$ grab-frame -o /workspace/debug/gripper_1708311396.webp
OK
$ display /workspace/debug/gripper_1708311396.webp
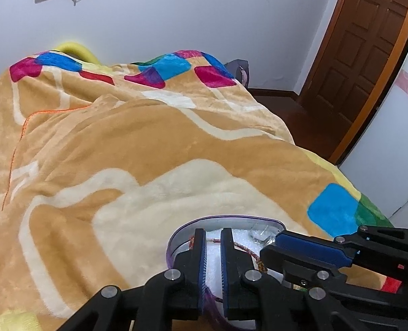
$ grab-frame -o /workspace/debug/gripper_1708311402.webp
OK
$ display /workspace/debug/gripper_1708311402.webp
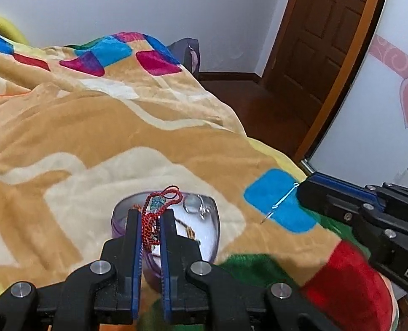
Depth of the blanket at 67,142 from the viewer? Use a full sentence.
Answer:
The depth of the blanket at 67,142 is 271 mm.
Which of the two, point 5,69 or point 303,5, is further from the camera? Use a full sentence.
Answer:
Looking at point 5,69 and point 303,5, the one further back is point 303,5.
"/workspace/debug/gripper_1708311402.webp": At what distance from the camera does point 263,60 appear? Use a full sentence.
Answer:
Relative to the camera, point 263,60 sits at a depth of 2141 mm.
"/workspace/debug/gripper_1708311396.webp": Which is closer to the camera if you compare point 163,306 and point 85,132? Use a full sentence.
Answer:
Of point 85,132 and point 163,306, the one nearer the lens is point 163,306.
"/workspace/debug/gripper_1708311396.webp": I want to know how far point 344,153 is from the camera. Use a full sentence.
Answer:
Point 344,153 appears at a camera distance of 1025 mm.
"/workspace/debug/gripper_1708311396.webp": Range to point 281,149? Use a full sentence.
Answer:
The camera sees point 281,149 at a depth of 289 mm.
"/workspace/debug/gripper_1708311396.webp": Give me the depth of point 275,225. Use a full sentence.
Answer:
In camera coordinates, point 275,225 has a depth of 166 mm.
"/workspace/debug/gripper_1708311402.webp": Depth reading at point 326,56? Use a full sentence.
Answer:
From the lens, point 326,56 is about 1629 mm away.
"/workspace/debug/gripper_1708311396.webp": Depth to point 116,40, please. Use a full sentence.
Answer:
Point 116,40 is at a depth of 1019 mm.
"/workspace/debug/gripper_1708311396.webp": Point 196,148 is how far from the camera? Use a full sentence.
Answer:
The camera is separated from point 196,148 by 245 mm.
